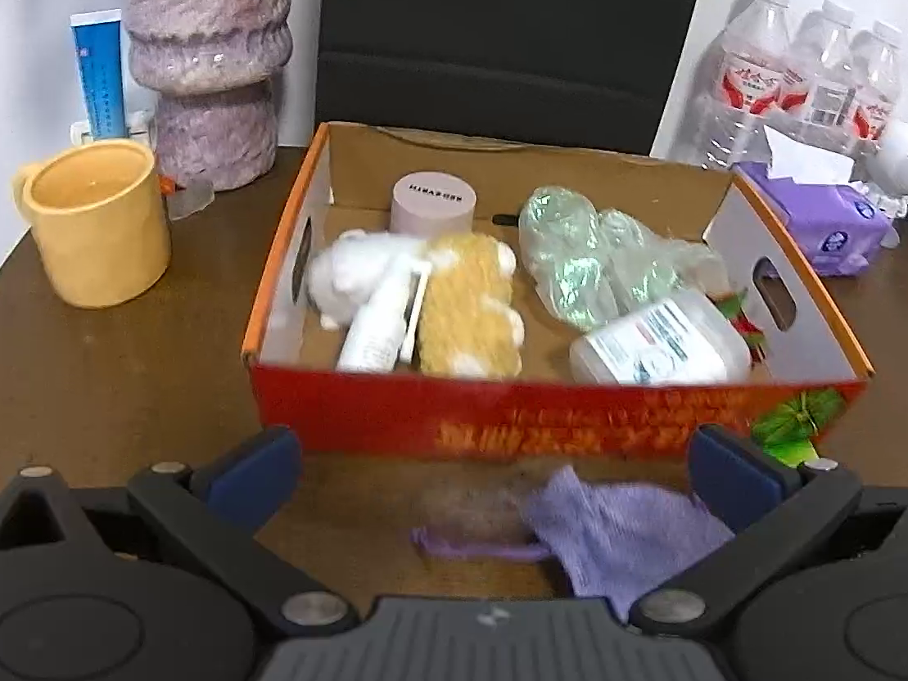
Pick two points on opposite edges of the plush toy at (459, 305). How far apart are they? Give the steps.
True size ≈ 4.5 cm
Endpoints: (422, 305), (508, 305)
Size in the image = 508 - 422 = 86 px
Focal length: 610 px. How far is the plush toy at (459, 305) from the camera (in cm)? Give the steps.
Depth = focal length * true size / size in the image = 610 * 4.5 / 86 = 31.9 cm
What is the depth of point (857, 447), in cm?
34.3
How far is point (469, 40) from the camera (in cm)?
38.6
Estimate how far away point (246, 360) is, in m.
0.245
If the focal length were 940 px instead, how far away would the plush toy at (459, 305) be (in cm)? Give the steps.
Depth = focal length * true size / size in the image = 940 * 4.5 / 86 = 49.2 cm
